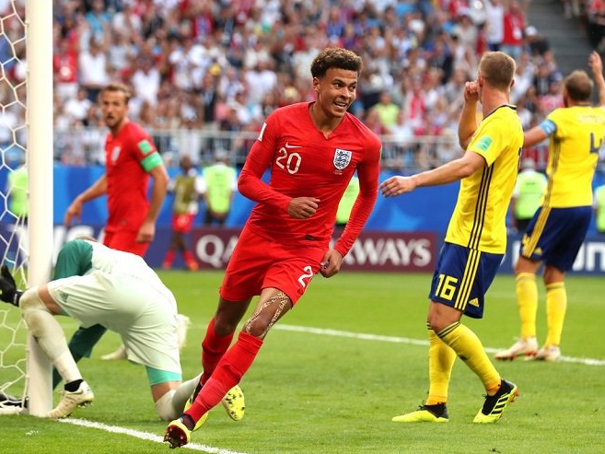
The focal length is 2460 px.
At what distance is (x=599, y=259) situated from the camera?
4456 cm

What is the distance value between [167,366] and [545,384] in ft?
14.2

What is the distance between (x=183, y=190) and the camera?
4413cm

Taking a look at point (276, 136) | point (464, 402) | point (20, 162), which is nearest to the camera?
point (276, 136)

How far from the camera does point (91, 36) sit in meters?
47.9

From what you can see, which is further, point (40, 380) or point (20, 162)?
point (20, 162)

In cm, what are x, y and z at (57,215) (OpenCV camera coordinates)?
(-439, -21, 4404)

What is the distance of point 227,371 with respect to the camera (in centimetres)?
1267

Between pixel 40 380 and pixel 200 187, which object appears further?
pixel 200 187

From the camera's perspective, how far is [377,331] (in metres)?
26.1

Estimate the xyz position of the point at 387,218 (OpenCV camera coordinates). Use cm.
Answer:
(164, -16, 4762)

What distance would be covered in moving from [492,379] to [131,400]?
290cm

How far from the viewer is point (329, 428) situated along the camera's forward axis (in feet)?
46.6

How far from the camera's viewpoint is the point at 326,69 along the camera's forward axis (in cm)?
1334

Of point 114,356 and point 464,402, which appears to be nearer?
point 464,402

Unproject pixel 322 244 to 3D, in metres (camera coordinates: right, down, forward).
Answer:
(0.11, 0.10, 13.84)

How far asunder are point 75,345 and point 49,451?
3.53 meters

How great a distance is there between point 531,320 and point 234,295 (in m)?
7.26

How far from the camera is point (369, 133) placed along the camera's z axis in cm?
1384

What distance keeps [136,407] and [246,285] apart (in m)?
2.27

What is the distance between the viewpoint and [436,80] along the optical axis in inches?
2088

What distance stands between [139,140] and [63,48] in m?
27.3

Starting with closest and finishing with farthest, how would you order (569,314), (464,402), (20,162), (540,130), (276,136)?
(276,136), (464,402), (540,130), (569,314), (20,162)
